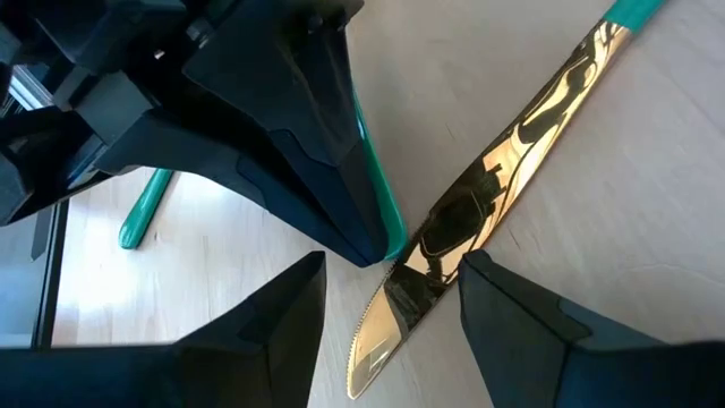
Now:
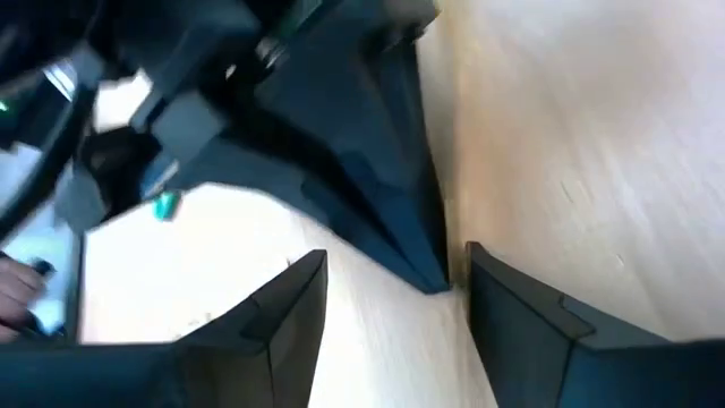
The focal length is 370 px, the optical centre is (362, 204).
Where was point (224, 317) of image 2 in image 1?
on the gripper
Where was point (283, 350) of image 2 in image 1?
on the gripper
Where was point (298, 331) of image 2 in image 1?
on the gripper
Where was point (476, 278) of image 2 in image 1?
on the gripper
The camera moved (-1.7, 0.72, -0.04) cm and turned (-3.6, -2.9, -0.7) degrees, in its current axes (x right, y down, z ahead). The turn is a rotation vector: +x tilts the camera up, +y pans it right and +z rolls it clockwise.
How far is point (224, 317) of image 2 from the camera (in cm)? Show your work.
In image 1: it moves with the camera, so can't triangulate
Depth by eye ≈ 6.4 cm
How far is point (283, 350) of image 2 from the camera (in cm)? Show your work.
In image 1: it moves with the camera, so can't triangulate
Depth by eye ≈ 6.3 cm
